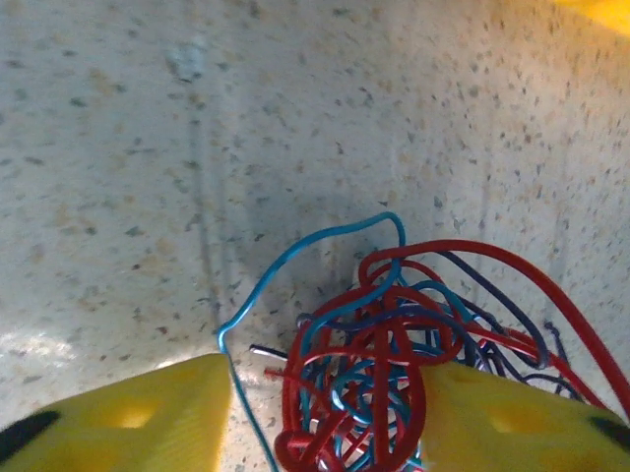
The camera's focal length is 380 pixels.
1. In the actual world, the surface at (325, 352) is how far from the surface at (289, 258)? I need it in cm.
Estimated: 2.8 centimetres.
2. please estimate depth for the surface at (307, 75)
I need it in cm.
The surface at (307, 75) sits about 9.6 centimetres away.
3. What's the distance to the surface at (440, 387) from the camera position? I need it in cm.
Looks like 7.4 centimetres.
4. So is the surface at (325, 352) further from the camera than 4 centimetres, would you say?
Yes.
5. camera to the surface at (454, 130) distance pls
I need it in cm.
Close to 11.7 centimetres.
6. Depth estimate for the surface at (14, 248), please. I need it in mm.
Somewhere near 82 millimetres.
